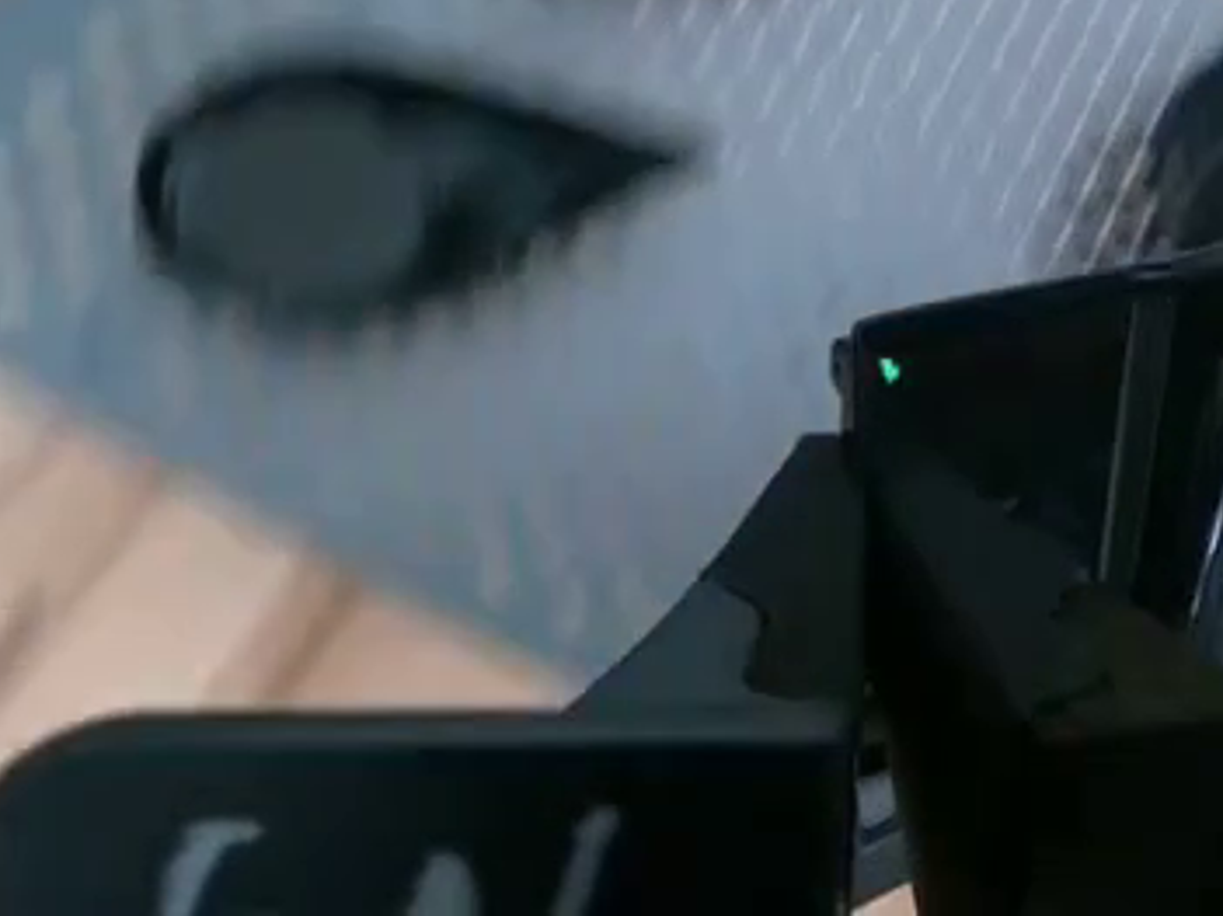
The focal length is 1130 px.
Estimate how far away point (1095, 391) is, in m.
0.119
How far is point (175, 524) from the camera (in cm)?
31.8
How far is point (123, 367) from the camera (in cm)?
19.8
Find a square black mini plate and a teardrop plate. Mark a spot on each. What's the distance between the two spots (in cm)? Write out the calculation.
Square black mini plate: at (1120, 447), depth ≈ 12.1 cm
Teardrop plate: at (367, 189), depth ≈ 20.1 cm
Offset across the image ≈ 11.4 cm
Depth offset = 20.1 - 12.1 = 8.0 cm
Distance = √(offset across the image² + depth offset²) = √(11.4² + 8.0²) = 13.9 cm
